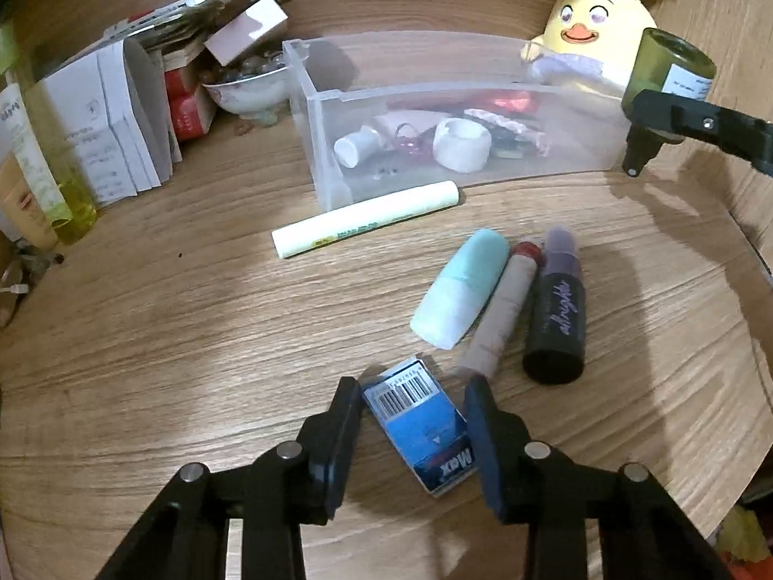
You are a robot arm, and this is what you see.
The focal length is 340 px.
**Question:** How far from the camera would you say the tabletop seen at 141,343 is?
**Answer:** I'd estimate 13.3 cm.

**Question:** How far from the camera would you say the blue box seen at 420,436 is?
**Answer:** I'd estimate 11.4 cm.

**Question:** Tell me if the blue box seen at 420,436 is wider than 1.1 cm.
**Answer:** yes

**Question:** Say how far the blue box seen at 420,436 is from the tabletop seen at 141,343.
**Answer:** roughly 14.9 cm

